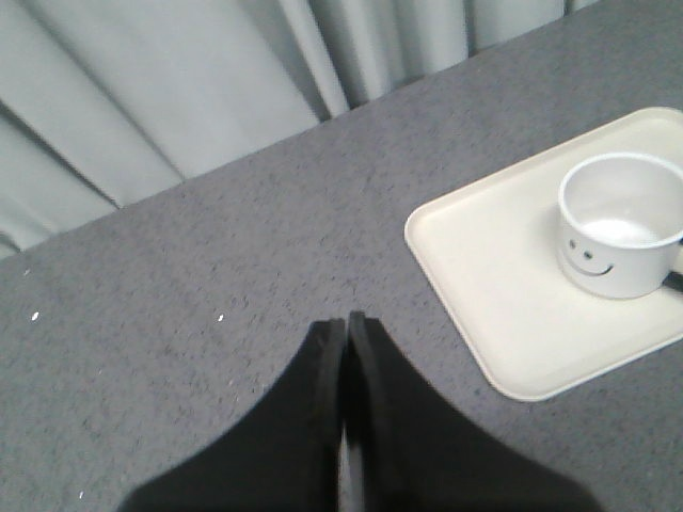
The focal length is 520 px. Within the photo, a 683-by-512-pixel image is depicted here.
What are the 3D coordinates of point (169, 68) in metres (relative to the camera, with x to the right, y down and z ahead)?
(-0.187, -0.177, 0.569)

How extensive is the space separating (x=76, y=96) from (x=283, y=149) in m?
0.235

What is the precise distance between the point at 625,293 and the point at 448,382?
0.158 metres

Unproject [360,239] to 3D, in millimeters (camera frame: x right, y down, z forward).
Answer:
(19, 7, 546)

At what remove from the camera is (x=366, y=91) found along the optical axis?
69.1 centimetres

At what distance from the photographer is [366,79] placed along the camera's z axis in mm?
674

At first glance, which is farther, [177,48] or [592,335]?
[177,48]

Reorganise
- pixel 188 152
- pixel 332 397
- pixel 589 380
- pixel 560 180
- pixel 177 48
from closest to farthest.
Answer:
pixel 332 397
pixel 589 380
pixel 560 180
pixel 177 48
pixel 188 152

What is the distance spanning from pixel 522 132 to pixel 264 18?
0.308 metres

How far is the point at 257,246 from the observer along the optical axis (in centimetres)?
57.6

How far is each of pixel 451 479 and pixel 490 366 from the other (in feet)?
1.281

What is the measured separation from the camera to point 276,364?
0.486 m

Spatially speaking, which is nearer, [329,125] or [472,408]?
[472,408]

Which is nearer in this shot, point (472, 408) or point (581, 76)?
point (472, 408)

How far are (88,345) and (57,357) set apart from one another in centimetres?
3.6

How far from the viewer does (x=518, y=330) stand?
0.442 meters

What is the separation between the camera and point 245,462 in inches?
2.57

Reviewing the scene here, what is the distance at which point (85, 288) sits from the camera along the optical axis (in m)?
0.606

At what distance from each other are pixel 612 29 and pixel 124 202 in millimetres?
636

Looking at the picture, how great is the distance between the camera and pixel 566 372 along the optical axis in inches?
16.18

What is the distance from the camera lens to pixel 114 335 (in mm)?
556

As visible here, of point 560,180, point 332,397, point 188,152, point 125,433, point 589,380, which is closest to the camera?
point 332,397

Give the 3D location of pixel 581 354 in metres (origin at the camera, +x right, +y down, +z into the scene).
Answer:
(0.188, 0.097, 0.416)
